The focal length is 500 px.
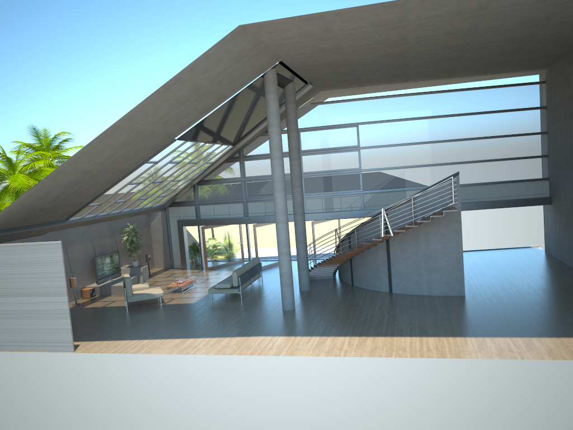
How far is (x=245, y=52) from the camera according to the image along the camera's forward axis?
11872 mm

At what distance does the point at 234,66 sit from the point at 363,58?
4.22 meters

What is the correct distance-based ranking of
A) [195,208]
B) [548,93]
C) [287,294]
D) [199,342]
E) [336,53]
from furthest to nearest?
[195,208], [548,93], [287,294], [336,53], [199,342]

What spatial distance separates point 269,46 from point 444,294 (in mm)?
8602

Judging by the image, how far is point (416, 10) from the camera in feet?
33.9

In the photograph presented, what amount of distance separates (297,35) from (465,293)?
888 centimetres

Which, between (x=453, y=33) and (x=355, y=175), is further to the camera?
(x=355, y=175)

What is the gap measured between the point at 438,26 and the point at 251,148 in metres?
10.7

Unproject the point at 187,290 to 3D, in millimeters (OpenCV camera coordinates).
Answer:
(-3608, 2770, 18126)

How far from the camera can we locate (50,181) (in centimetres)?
1231

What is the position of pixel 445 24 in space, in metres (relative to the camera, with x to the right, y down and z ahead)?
(3.70, -4.43, 11.58)

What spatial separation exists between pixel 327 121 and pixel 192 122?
719 cm

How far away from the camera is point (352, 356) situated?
10.5 metres

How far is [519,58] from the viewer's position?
16.3 meters

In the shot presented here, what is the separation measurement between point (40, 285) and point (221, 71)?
22.6 feet

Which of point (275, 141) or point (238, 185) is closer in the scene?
point (275, 141)

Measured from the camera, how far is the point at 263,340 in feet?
39.3

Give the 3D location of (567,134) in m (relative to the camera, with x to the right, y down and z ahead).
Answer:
(9.48, -2.71, 16.73)

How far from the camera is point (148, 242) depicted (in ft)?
75.9

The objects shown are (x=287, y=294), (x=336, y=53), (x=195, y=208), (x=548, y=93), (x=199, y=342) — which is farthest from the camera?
(x=195, y=208)

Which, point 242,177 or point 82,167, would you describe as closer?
point 82,167

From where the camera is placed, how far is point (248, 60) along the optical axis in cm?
1244

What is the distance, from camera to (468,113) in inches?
760
